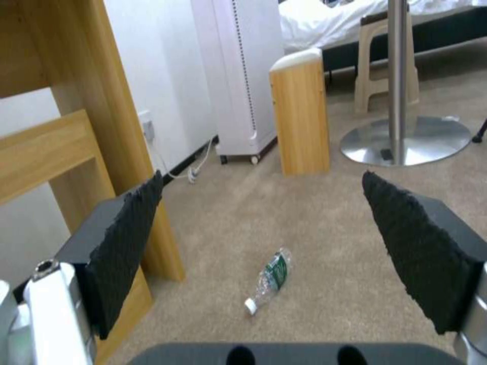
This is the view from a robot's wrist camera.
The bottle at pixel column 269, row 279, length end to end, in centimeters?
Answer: Estimated 22.4cm.
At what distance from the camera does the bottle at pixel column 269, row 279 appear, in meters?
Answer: It's about 0.680m away.
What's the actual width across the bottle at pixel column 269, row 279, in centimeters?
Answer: 6.7cm or so.
